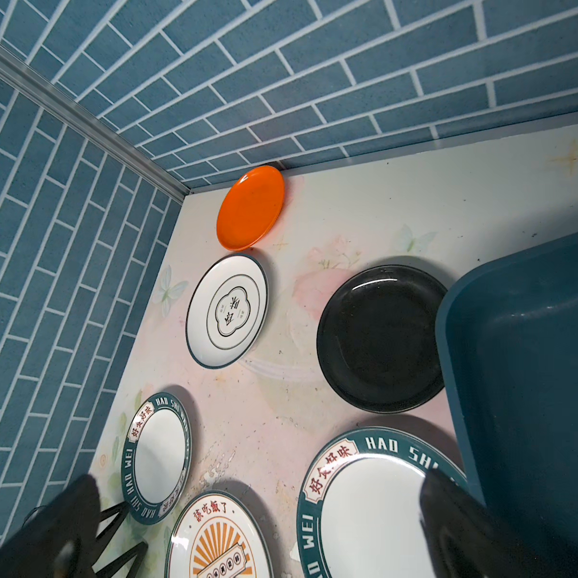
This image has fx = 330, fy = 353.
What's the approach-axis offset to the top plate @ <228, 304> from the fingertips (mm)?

417

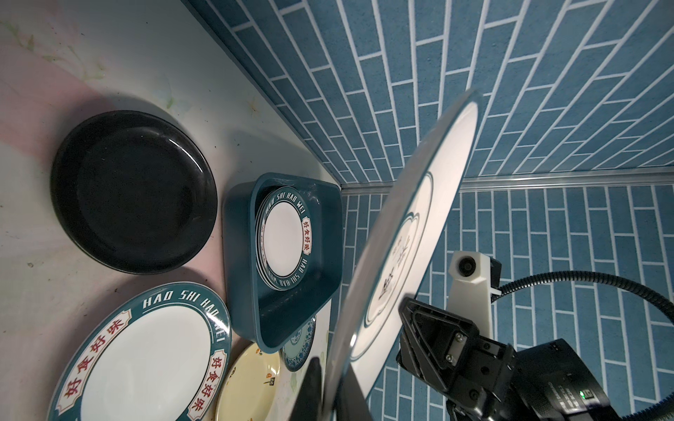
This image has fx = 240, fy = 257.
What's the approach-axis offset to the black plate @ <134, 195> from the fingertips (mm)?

163

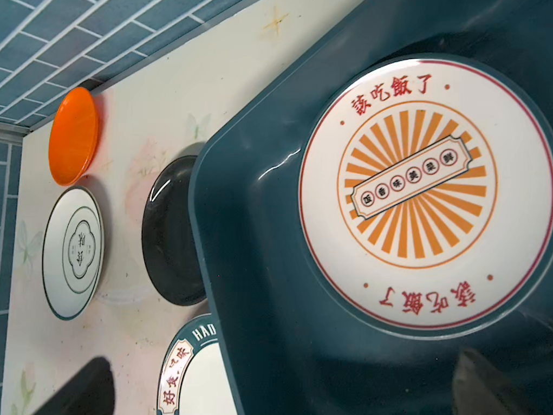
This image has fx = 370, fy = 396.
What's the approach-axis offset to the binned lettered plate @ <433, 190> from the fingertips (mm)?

154

